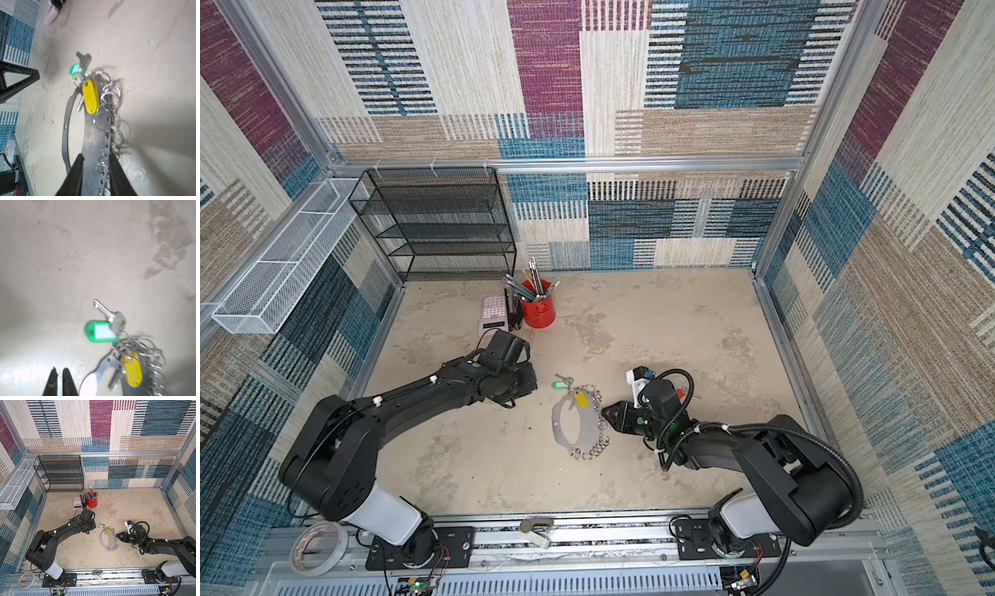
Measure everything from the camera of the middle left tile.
From the camera, how far is pixel (104, 250), in cm? -> 16.7cm.
distance camera pixel (112, 284)
In cm, please. -> 17.8cm.
Is it the case that pixel (38, 394) is closer to the camera than pixel (188, 214)? -> Yes.
i need the depth for pixel (174, 321)
In cm, please. -> 25.2cm.
Compute the depth of pixel (15, 305) in camera coordinates. In cm, please. -> 11.2cm.
At what distance from the camera does pixel (182, 275) appear, in cm? -> 25.5cm.
What's the 3D distance pixel (182, 275) to pixel (112, 284), in cm? -> 13.4cm.
